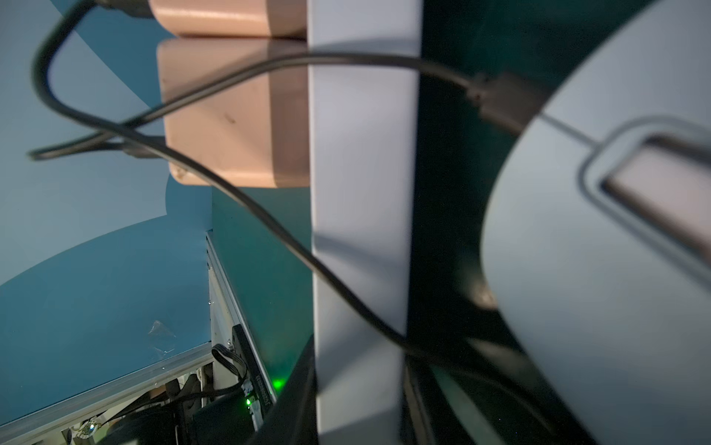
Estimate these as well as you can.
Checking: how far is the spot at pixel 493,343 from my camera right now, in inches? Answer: I'd estimate 3 in.
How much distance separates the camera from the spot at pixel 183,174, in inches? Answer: Roughly 3 in.
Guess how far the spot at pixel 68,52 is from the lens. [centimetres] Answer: Somewhere near 29 cm.
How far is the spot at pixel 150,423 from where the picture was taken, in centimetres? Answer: About 23 cm from the camera.
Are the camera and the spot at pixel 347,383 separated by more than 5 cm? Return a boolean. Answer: true
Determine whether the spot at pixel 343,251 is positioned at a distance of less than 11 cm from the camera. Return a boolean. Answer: true
